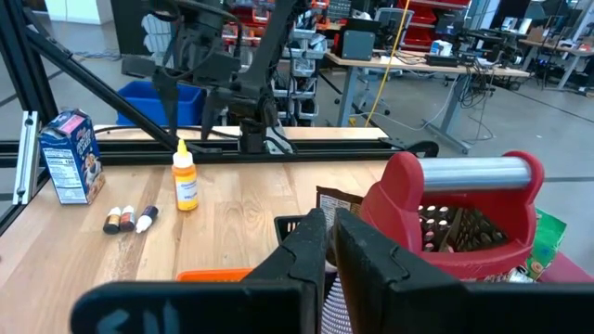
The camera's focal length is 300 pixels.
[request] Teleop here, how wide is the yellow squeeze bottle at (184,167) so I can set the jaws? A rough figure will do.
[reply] About 3cm
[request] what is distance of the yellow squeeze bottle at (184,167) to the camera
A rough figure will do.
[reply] About 44cm
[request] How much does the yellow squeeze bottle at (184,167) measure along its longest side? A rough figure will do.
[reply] About 11cm
